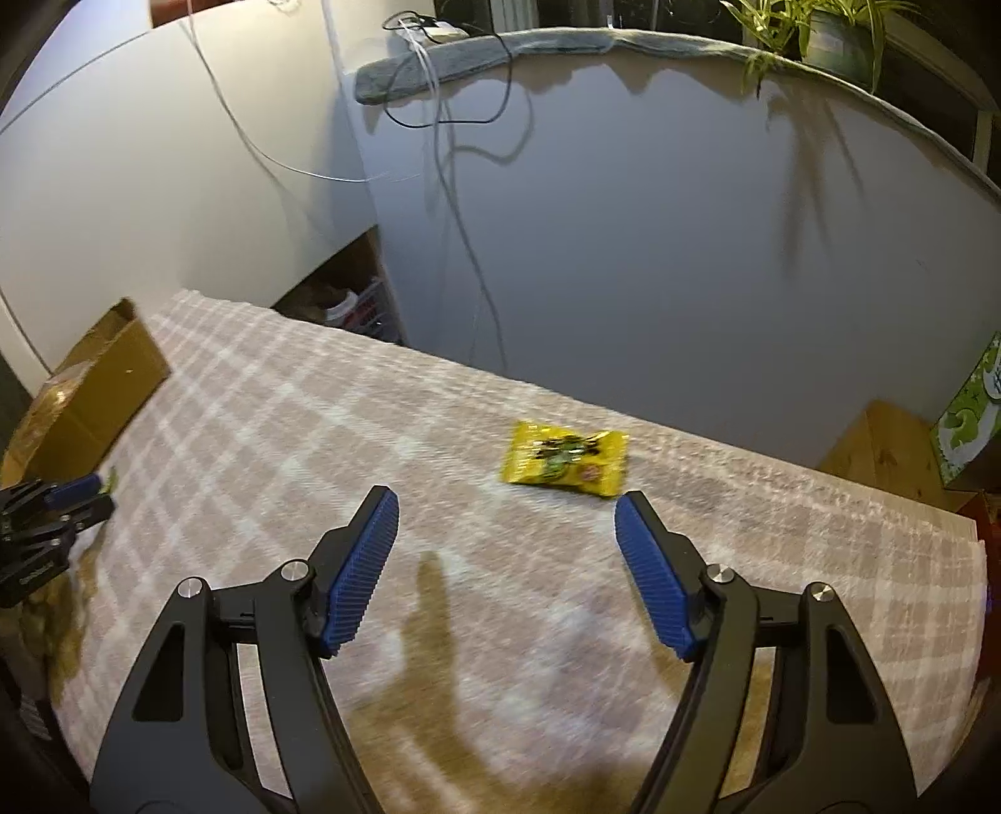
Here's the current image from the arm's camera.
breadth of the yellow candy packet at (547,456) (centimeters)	2.4
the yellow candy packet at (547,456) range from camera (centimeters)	15.3
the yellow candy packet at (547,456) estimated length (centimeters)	4.8
